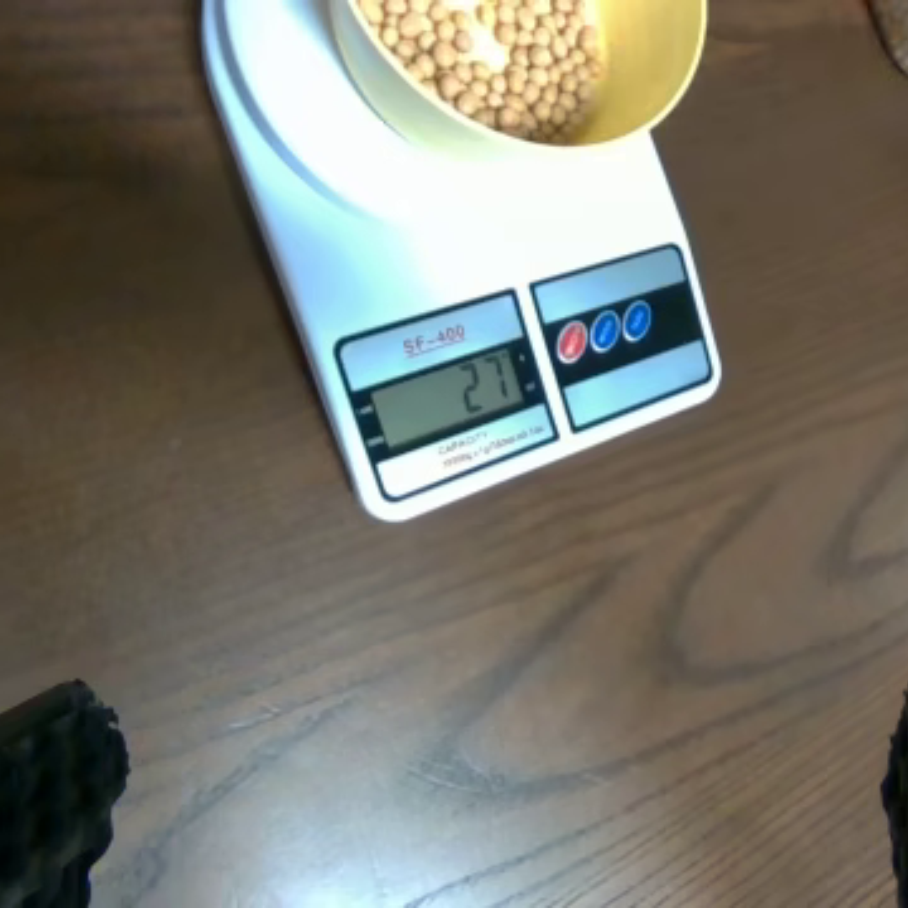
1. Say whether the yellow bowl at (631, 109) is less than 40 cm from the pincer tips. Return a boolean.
True
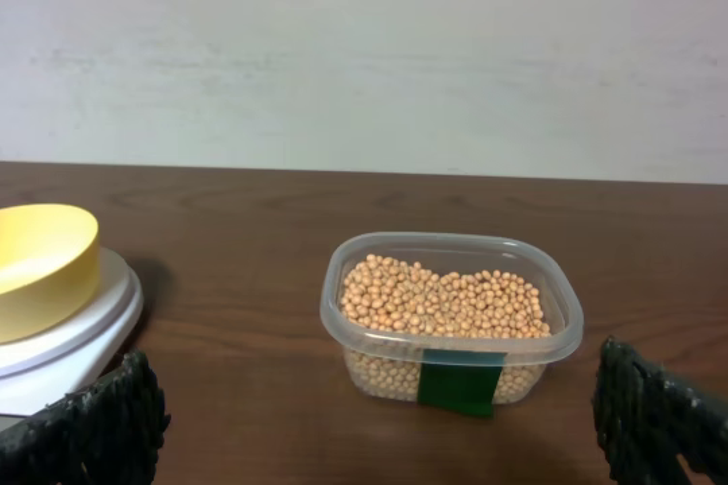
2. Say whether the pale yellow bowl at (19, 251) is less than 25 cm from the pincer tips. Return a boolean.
False
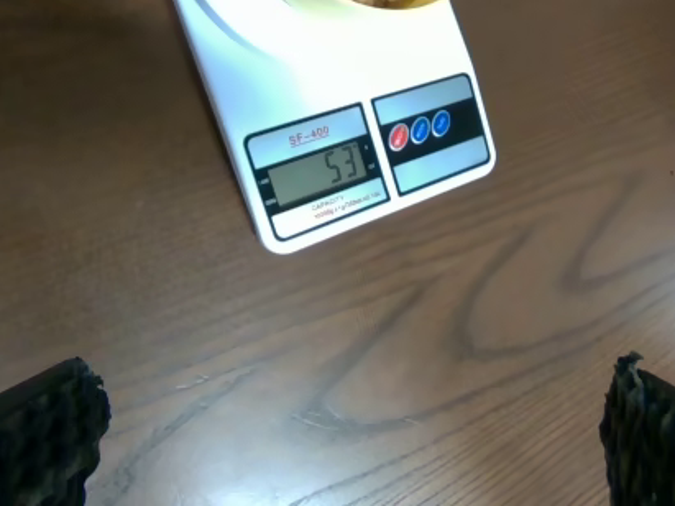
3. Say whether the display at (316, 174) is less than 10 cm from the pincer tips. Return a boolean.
False
